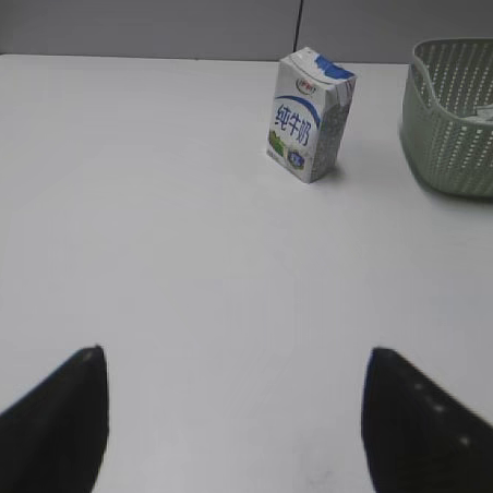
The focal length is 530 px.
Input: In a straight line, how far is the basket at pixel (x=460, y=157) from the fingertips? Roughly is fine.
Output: The fingertips are 17 in from the basket at pixel (x=460, y=157).
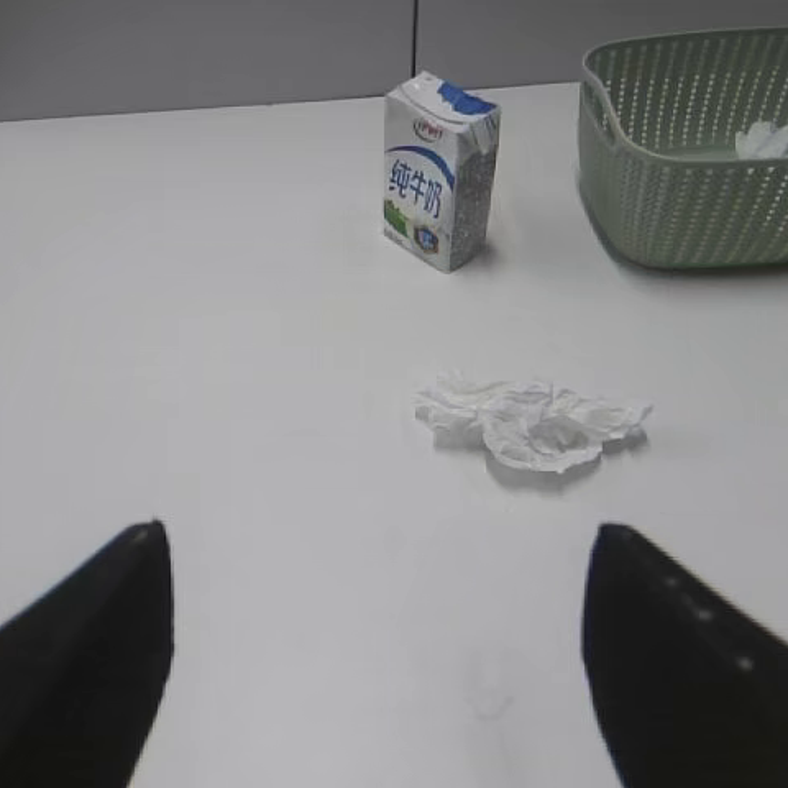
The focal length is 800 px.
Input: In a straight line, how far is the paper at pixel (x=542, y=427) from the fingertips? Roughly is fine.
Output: The fingertips are 13 in from the paper at pixel (x=542, y=427).
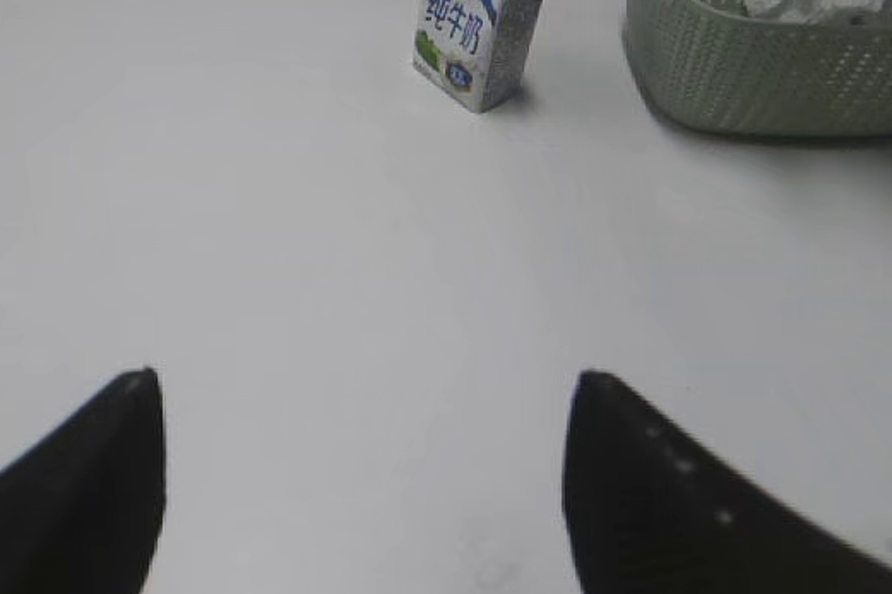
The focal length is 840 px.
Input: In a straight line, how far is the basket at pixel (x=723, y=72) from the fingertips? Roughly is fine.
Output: The fingertips are 17 in from the basket at pixel (x=723, y=72).
